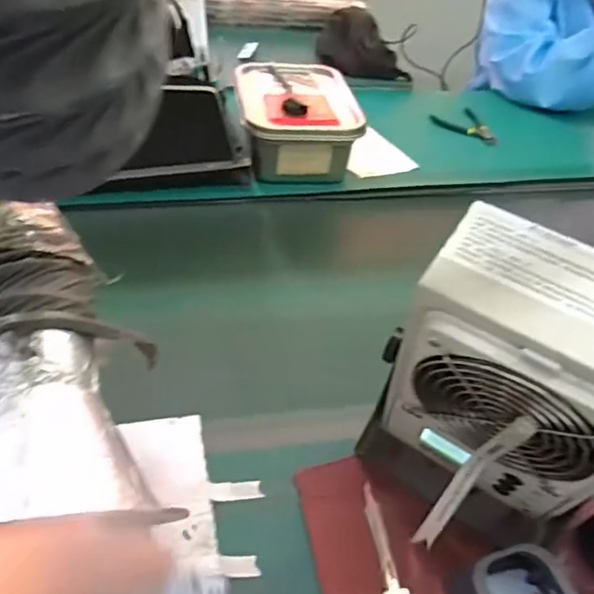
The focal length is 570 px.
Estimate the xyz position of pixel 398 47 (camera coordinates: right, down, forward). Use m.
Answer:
(0.246, -0.612, 1.432)

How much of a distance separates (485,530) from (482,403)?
0.180 metres

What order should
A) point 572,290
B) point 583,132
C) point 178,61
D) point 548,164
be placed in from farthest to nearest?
point 583,132 > point 548,164 > point 178,61 > point 572,290

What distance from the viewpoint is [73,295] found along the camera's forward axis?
1.172ft

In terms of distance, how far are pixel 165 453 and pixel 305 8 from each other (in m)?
1.144

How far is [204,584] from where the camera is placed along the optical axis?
258 millimetres

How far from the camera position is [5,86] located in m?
0.115

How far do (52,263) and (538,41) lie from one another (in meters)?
1.073

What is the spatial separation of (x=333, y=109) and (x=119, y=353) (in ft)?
1.602

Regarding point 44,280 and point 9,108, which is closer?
point 9,108

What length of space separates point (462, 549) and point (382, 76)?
0.935m

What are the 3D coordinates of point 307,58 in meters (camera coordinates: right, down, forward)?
(0.020, -0.492, 1.189)

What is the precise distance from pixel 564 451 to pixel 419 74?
49.29 inches

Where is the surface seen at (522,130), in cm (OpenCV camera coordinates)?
(41.3, -30.6, 108.8)

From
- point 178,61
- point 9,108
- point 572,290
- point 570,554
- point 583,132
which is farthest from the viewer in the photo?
point 583,132

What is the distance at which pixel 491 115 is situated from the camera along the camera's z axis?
1.128m

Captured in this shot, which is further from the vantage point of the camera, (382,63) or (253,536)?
(382,63)

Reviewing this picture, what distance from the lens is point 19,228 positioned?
36.6 centimetres

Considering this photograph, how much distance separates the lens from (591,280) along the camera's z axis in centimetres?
32.2

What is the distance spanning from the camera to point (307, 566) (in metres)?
0.427

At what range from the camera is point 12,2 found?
0.339ft

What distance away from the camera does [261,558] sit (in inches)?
16.88

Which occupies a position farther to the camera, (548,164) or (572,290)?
(548,164)
